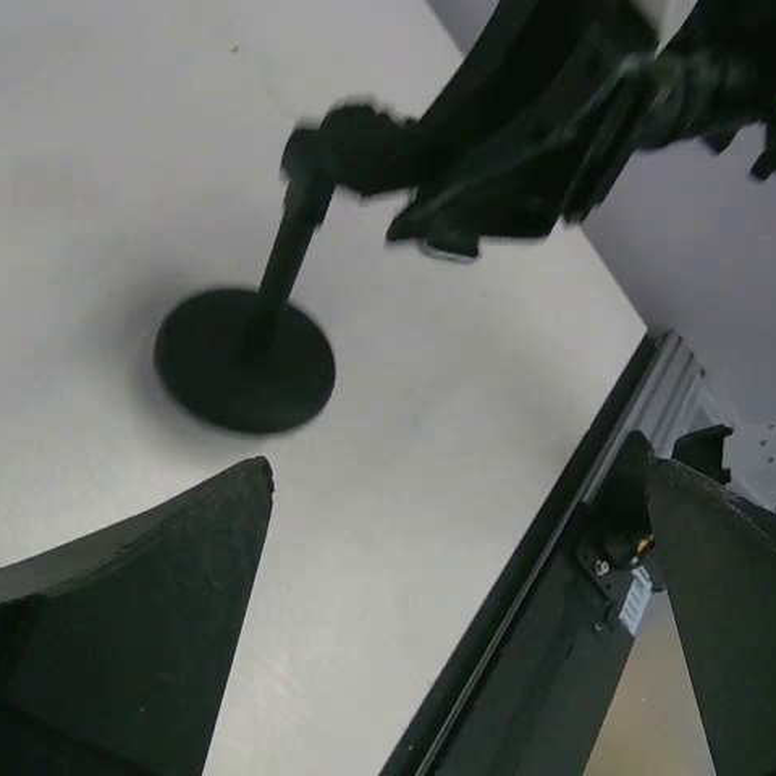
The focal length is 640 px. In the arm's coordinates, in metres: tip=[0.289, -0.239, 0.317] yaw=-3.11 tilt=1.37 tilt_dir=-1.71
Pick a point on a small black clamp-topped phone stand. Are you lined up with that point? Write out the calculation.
Small black clamp-topped phone stand: at (243, 359)
Going straight down, the gripper lands at: (116, 593)
Gap right in the image: about 0.035 m
Gap up in the image: about 0.142 m
Image right, in the arm's axes = (cos(yaw), sin(yaw)) = (cos(-3.11), sin(-3.11)) = (-1.000, -0.032)
Image up, in the arm's axes = (-sin(yaw), cos(yaw)) = (0.032, -1.000)
Move = gap right * image right + gap up * image up = 0.035 * (-1.000, -0.032) + 0.142 * (0.032, -1.000) = (-0.030, -0.143) m
Target = tip + move = (0.289, -0.239) + (-0.030, -0.143) = (0.259, -0.382) m
Length of the move = sqrt((-0.030)^2 + (-0.143)^2) = 0.146 m
Lined up (within 0.02 m)? 0.146 >= 0.02, so no
